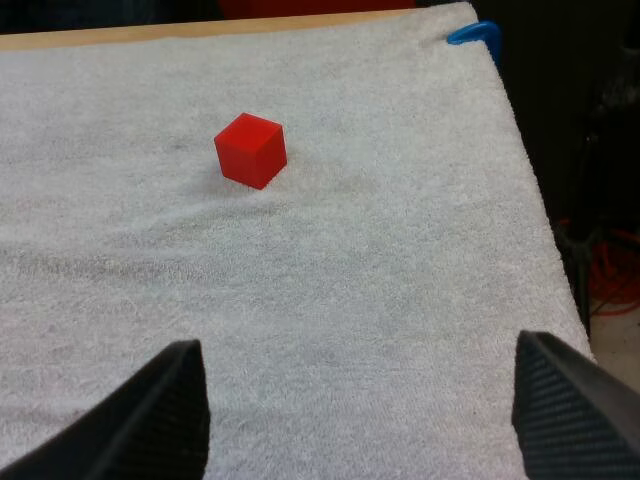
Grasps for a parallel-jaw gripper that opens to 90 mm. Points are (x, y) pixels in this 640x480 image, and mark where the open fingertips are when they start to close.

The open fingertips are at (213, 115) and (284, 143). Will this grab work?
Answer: No

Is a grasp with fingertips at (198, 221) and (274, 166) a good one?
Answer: No

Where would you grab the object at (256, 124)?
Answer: [[223, 190], [287, 136]]

